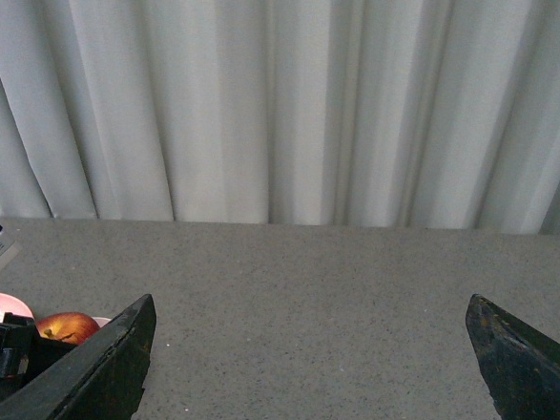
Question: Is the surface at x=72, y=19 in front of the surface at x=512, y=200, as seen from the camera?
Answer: yes

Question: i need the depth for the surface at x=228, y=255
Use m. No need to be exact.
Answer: roughly 0.60 m

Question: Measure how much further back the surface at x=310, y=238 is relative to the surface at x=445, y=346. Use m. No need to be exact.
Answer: roughly 0.20 m

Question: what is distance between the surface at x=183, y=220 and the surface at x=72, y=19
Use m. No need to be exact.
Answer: roughly 0.36 m

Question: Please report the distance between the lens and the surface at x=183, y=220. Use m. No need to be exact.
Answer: roughly 0.71 m

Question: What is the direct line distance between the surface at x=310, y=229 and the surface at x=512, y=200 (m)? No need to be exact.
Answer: roughly 0.36 m

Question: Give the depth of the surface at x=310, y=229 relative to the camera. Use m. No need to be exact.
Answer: roughly 0.67 m

